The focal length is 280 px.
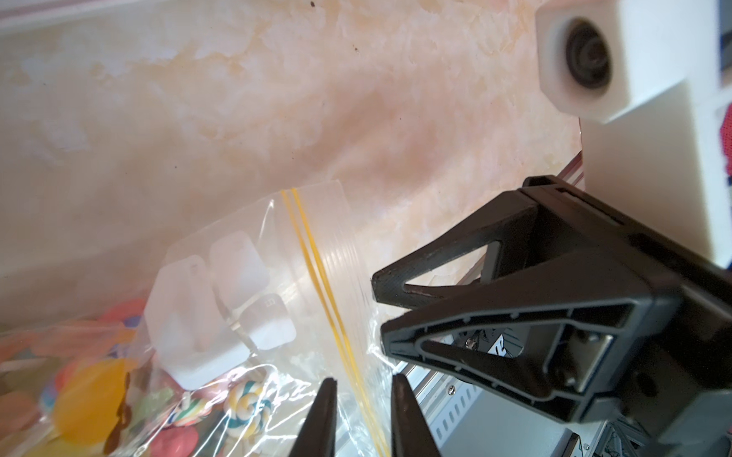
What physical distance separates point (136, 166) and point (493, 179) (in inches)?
12.40

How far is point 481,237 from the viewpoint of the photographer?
5.05 inches

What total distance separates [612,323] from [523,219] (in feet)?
0.17

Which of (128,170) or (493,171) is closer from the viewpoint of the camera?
(128,170)

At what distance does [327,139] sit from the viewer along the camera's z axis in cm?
19.9

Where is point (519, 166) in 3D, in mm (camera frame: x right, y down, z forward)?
(184, -70, 342)

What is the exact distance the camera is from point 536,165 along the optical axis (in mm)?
366

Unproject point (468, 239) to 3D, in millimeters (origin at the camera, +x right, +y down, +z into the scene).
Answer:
(46, 4, 128)

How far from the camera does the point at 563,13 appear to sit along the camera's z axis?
7.4cm

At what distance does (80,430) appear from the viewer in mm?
94

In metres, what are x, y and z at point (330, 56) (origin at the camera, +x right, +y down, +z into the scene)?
(-0.025, -0.111, 0.194)

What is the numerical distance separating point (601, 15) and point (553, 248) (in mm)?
84

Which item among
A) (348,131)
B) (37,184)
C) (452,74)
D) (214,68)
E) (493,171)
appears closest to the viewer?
(37,184)

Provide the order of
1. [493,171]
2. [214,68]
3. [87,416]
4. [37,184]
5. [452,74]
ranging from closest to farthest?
1. [87,416]
2. [37,184]
3. [214,68]
4. [452,74]
5. [493,171]

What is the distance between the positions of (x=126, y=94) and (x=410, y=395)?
0.588 feet

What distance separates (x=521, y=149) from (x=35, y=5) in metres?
0.40

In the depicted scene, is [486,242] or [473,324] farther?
[486,242]

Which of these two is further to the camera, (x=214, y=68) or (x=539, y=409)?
(x=214, y=68)

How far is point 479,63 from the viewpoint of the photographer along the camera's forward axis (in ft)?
0.93

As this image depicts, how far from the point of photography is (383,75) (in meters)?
0.22

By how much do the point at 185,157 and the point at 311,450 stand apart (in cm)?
15.0

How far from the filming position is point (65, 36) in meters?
0.12

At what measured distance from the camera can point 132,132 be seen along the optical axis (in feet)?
0.45
